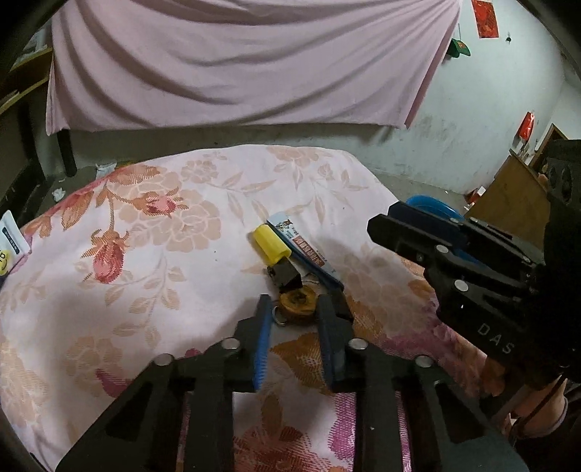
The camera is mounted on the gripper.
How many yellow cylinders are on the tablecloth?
Just one.
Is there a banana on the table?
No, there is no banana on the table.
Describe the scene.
A table covered with a pale floral cloth has a small cluster of objects near its middle, including a yellow and black piece and a round orange-brown one. Black gripper parts reach in from the bottom and right, with a hand partly visible at the right edge. A plain pink cloth hangs behind the table.
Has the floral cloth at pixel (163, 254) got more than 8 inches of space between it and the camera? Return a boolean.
false
